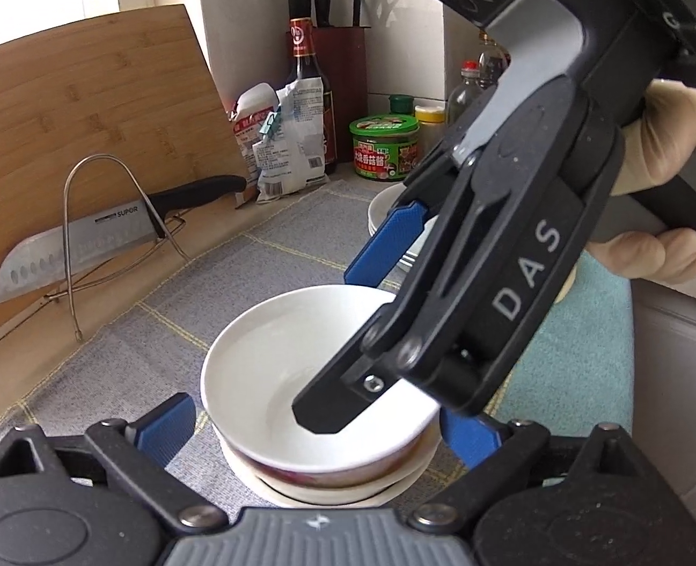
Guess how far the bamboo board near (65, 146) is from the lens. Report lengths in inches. Approx. 11.4 in
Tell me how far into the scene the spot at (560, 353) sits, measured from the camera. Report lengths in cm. Approx. 28.1 cm
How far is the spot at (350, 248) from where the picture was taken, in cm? Approx. 41.5 cm
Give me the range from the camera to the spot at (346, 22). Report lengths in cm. Approx. 56.9 cm
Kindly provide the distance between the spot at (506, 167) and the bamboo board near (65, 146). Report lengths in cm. Approx. 37.6 cm
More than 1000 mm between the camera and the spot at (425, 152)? No
